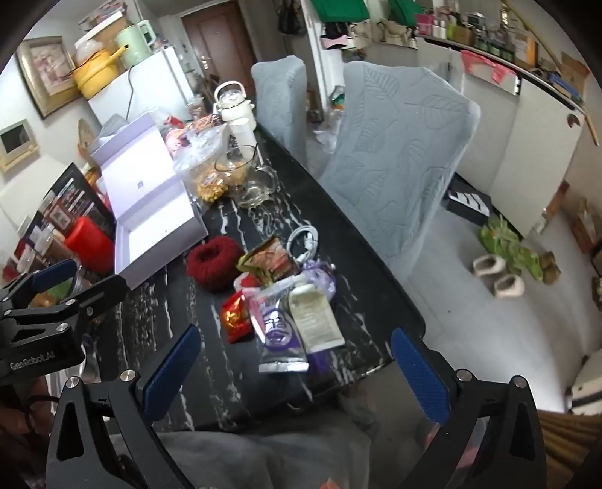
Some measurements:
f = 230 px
Q: Along the viewing direction, how far away is the surface at (x=432, y=223), in inches?
A: 47.5 inches
Q: How far apart are the surface at (x=432, y=223) and the surface at (x=376, y=249) in real space, point to point, in inches?
A: 33.9 inches
Q: Which is closer: the surface at (x=437, y=205), the surface at (x=352, y=109)?
A: the surface at (x=437, y=205)
Q: which is nearer, the surface at (x=376, y=249) or the surface at (x=402, y=321)
A: the surface at (x=402, y=321)
Q: How far is the surface at (x=487, y=286) from where the picture was taken, in inches?
A: 36.2 inches
Q: What depth does the camera see the surface at (x=207, y=148) at, in inches?
A: 19.3 inches
